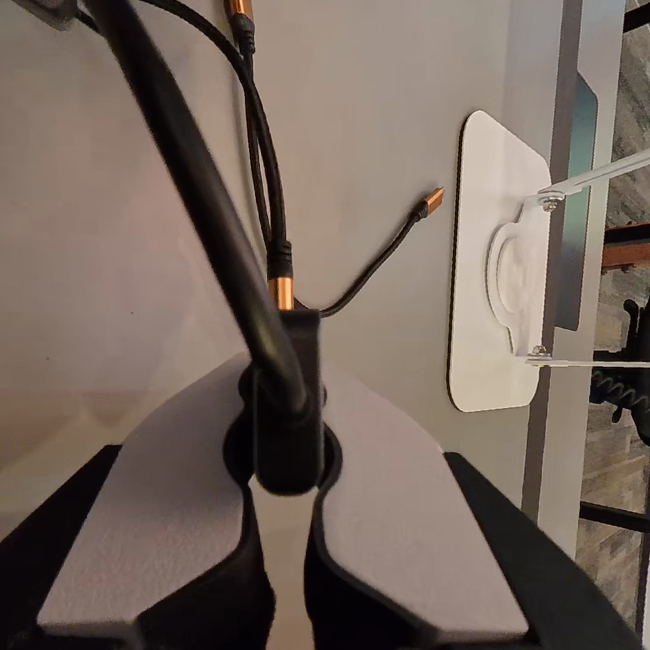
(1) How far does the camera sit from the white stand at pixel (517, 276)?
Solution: 440 millimeters
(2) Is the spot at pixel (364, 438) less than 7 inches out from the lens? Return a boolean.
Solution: true
